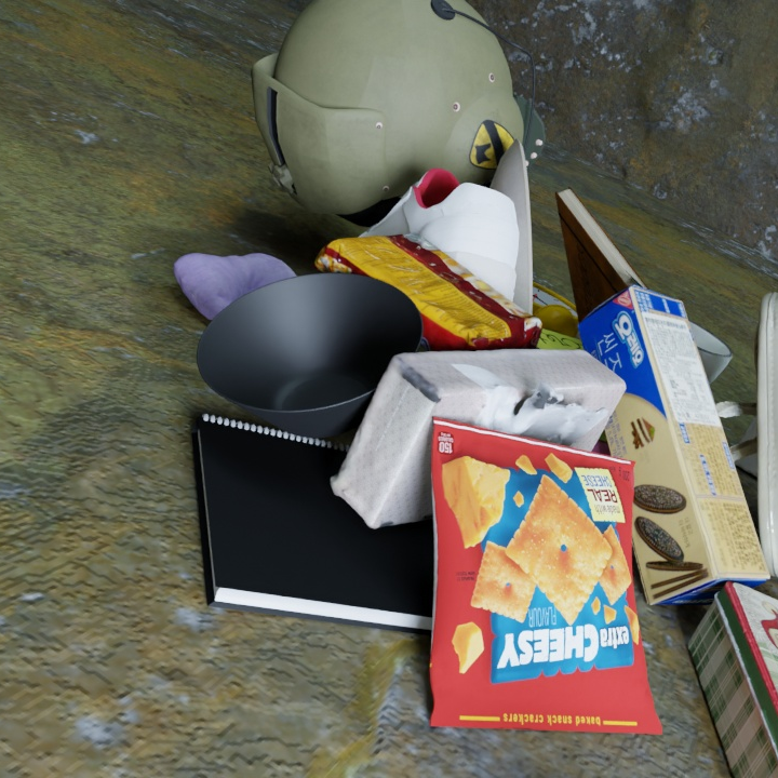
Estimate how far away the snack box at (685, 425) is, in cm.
64.8
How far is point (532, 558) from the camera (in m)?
0.470
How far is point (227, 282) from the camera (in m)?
0.714
